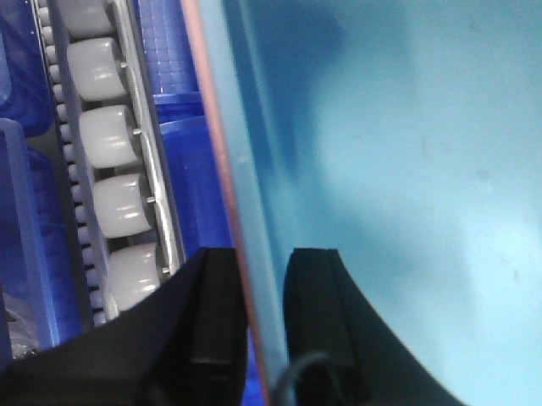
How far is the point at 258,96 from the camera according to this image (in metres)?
0.191

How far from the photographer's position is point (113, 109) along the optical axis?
0.217 meters

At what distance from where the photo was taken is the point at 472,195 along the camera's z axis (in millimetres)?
188

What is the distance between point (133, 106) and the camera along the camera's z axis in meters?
0.225

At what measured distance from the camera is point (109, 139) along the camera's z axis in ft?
0.706

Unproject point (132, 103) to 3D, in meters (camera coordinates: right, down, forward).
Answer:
(-0.069, -0.043, 0.225)

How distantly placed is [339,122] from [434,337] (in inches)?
4.11

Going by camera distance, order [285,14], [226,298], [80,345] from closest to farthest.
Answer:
[80,345]
[226,298]
[285,14]

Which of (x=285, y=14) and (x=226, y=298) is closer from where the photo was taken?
(x=226, y=298)

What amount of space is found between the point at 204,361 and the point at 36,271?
12.71 inches

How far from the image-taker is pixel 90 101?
22.6cm

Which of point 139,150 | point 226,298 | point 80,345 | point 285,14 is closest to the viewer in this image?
point 80,345

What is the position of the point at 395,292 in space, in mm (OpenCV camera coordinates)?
(60, 49, 188)

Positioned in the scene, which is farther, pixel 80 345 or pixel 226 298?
pixel 226 298

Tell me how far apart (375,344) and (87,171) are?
20.0 centimetres

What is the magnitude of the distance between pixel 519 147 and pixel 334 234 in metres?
0.091

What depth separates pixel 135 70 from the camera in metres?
0.224

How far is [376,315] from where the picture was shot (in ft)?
0.286

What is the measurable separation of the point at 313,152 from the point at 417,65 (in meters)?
0.060

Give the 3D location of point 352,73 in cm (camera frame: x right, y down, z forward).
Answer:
(4.0, -4.9, 18.4)

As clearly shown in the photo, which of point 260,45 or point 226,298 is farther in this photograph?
point 260,45

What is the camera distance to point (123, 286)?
9.23 inches

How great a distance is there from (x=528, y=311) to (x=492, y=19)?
13.0cm
